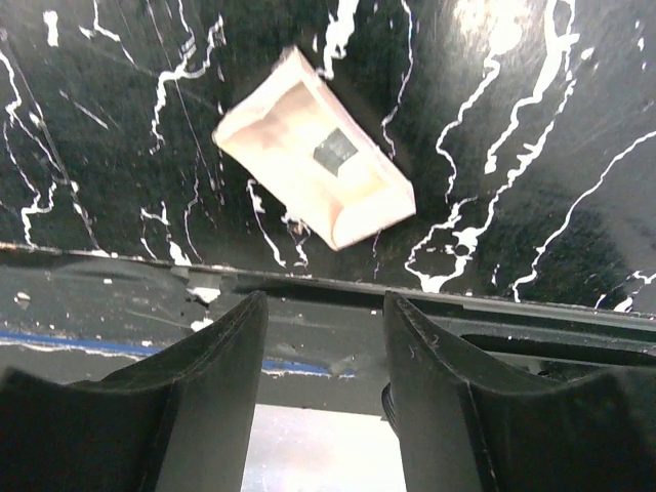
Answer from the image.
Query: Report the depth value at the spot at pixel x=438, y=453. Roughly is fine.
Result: 0.08 m
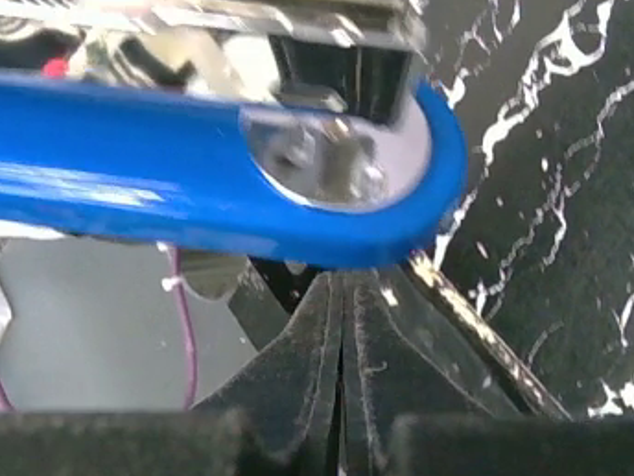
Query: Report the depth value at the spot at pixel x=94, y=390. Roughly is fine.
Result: 0.64 m
